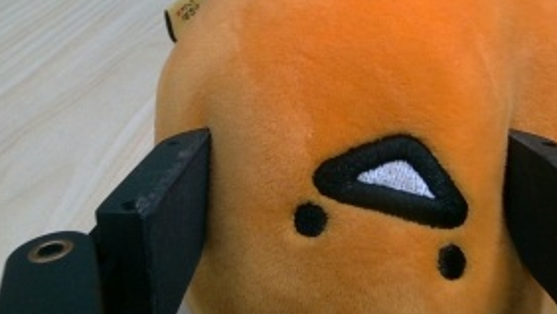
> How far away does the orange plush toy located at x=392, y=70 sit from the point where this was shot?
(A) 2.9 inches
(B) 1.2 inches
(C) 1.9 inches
A
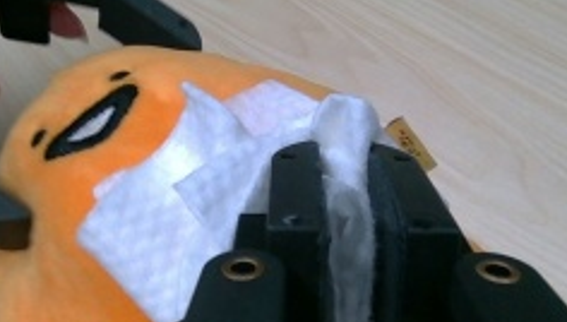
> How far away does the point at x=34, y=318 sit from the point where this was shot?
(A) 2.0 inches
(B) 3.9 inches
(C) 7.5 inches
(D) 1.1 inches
B
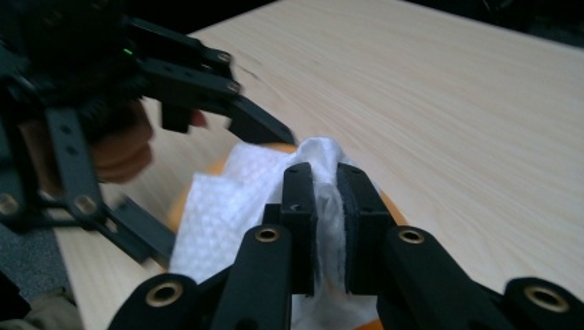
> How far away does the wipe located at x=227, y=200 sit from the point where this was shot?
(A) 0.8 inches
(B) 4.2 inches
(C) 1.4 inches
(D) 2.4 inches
B
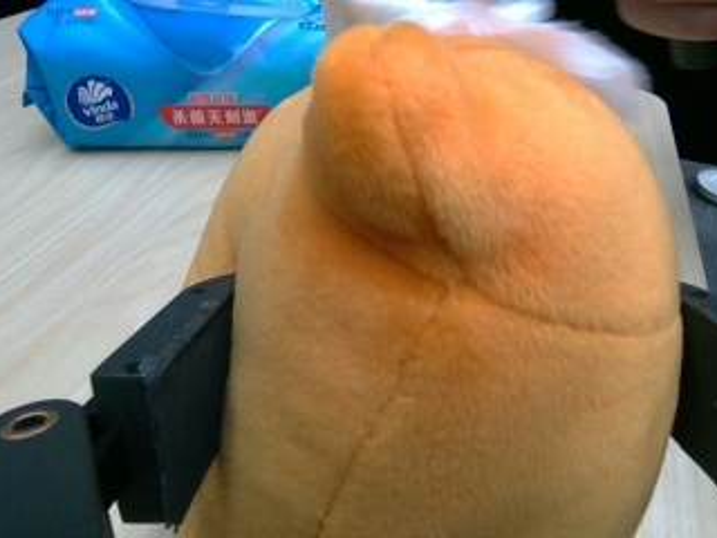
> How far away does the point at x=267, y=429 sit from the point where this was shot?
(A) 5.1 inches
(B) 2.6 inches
B
